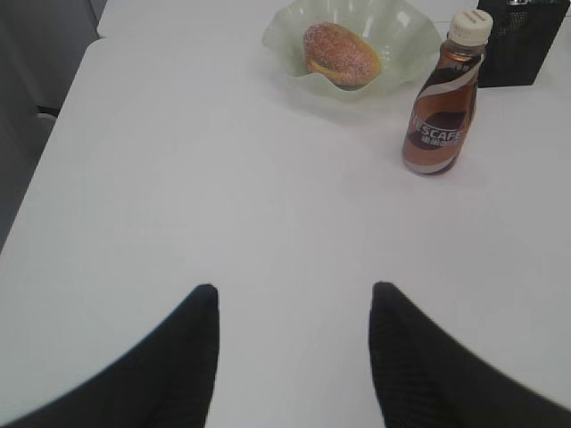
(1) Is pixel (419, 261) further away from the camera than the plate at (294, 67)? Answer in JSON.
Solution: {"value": false}
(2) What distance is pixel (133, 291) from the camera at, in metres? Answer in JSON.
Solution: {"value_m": 0.393}
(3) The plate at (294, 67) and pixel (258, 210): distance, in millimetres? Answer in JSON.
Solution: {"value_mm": 212}
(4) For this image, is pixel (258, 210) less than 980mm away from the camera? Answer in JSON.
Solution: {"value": true}
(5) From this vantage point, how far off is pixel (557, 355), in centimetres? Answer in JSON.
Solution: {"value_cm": 35.0}
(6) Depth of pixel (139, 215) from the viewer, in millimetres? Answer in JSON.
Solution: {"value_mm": 447}
